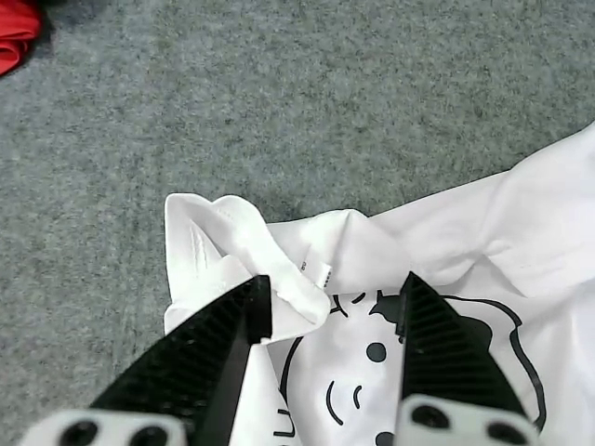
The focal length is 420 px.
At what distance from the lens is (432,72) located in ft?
0.859

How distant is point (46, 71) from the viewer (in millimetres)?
263

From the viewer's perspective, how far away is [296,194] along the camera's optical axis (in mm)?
243

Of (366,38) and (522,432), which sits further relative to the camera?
(366,38)

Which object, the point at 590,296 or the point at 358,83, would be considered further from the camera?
the point at 358,83

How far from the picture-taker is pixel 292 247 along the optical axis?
0.211 metres

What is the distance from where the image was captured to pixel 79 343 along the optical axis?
22.6 centimetres

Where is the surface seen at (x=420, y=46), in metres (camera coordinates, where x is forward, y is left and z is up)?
(0.267, -0.085, 0.107)

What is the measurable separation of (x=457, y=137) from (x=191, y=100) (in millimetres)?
161

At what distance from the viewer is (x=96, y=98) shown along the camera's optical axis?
25.9cm

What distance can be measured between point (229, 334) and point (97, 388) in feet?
0.507

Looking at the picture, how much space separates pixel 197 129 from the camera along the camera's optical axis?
25.4 centimetres

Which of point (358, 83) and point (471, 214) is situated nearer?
point (471, 214)

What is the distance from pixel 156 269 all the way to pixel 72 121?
0.348 ft

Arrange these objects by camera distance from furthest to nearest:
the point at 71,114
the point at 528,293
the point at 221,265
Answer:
1. the point at 71,114
2. the point at 528,293
3. the point at 221,265

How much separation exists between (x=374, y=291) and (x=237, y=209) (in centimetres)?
8.1

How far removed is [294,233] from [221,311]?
0.339 feet

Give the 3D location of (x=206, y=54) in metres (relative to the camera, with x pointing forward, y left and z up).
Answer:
(0.266, 0.050, 0.103)

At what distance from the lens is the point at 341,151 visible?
9.82 inches

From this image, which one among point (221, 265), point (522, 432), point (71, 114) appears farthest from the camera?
point (71, 114)

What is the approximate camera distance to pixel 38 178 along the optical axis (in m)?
0.247

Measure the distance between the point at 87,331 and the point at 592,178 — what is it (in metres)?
0.274

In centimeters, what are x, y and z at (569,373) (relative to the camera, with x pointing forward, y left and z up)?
(20.4, -13.7, -7.5)
